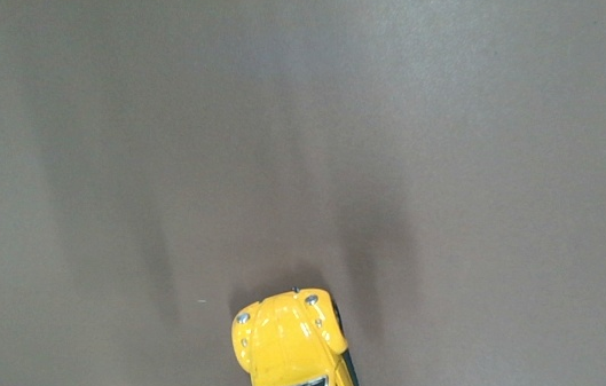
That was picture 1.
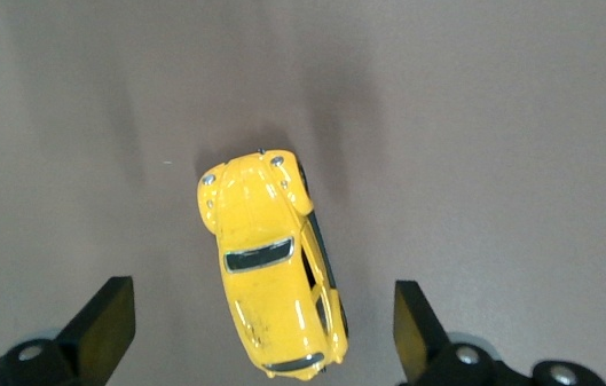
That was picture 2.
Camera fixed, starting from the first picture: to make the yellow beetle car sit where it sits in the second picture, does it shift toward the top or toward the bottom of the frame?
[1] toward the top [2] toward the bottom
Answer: 1
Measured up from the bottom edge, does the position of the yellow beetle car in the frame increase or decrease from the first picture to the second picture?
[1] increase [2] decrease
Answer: 1
